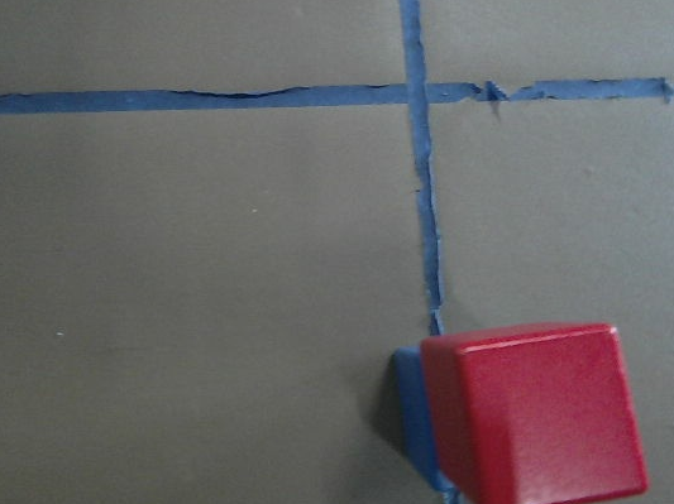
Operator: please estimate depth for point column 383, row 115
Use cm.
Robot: 27.9 centimetres
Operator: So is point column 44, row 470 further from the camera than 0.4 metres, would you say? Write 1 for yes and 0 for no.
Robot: 0
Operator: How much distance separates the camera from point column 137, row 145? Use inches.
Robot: 10.7 inches
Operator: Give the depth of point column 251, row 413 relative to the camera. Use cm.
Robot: 26.1 centimetres
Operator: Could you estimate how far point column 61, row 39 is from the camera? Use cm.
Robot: 27.4 centimetres
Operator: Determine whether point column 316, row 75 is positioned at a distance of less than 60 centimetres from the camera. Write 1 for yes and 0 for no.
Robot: 1
